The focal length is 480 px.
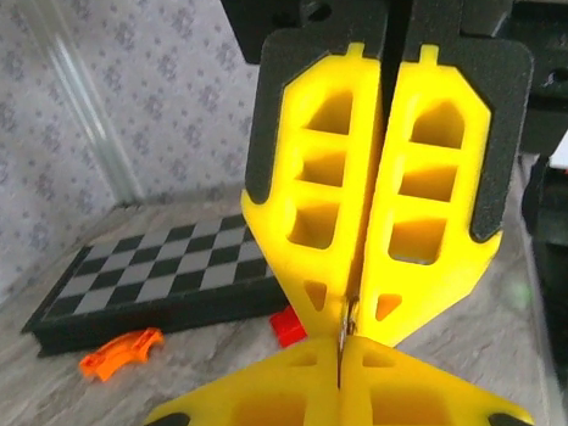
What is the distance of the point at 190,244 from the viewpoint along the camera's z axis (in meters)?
0.664

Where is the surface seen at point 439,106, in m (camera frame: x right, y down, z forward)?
(0.032, -0.022, 0.094)

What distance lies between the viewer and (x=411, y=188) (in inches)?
3.88

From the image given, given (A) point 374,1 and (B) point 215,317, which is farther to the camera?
(B) point 215,317

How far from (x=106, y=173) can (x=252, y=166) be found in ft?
3.074

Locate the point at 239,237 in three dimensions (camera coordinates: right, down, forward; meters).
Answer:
(-0.057, 0.032, 0.642)

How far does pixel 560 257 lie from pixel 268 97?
0.400 m

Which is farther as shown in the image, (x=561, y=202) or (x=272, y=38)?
(x=561, y=202)

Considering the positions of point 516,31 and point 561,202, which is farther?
point 561,202

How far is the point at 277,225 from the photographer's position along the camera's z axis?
10.0 centimetres

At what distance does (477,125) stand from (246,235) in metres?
0.561

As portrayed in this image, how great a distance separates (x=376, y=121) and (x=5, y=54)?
86.9 cm

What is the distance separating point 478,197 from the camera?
0.293 feet

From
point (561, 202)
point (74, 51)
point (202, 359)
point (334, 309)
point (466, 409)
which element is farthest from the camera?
point (74, 51)

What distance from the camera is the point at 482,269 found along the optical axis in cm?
9.3

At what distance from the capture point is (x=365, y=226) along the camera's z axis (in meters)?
0.099

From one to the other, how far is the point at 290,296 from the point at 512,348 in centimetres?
39.8

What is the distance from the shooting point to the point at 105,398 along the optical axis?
520mm

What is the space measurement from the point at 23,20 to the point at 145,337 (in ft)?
1.982

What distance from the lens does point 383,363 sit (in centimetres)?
7.9

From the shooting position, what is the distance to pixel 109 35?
0.833 m

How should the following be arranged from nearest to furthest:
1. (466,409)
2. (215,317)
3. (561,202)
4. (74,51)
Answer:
(466,409) → (561,202) → (215,317) → (74,51)

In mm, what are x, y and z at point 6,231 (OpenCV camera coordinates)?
(-429, 28, 785)
